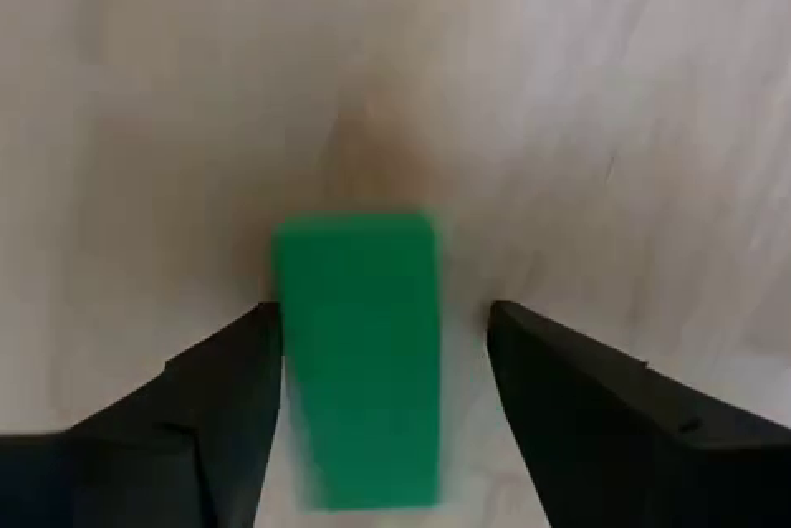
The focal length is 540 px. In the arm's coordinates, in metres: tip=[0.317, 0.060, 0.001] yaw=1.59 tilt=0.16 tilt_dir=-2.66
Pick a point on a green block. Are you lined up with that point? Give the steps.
Green block: at (358, 353)
Spot straight below the gripper: (389, 323)
Gap right in the image: about -0.006 m
Gap up in the image: about -0.005 m
Image right, in the arm's axes = (cos(yaw), sin(yaw)) = (cos(1.59), sin(1.59)) = (-0.019, 1.000)
Image up, in the arm's axes = (-sin(yaw), cos(yaw)) = (-1.000, -0.019)
Move = gap right * image right + gap up * image up = -0.006 * (-0.019, 1.000) + (-0.005) * (-1.000, -0.019) = (0.005, -0.006) m
Goal = tip + move = (0.317, 0.060) + (0.005, -0.006) = (0.322, 0.054) m
Length of the move = sqrt(0.005^2 + (-0.006)^2) = 0.008 m
Lined up (within 0.02 m)? 0.008 < 0.02, so yes
